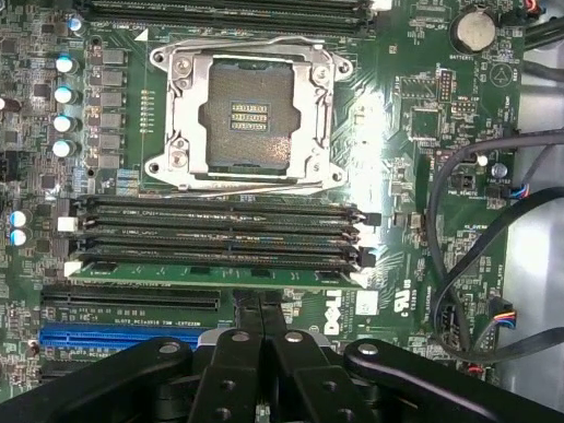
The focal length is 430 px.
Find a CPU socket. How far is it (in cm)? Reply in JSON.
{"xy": [247, 102], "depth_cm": 21.7}
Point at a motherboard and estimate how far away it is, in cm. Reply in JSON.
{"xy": [215, 117], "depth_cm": 21.6}
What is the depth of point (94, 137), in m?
0.217
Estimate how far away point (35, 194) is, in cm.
21.9
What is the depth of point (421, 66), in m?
0.222
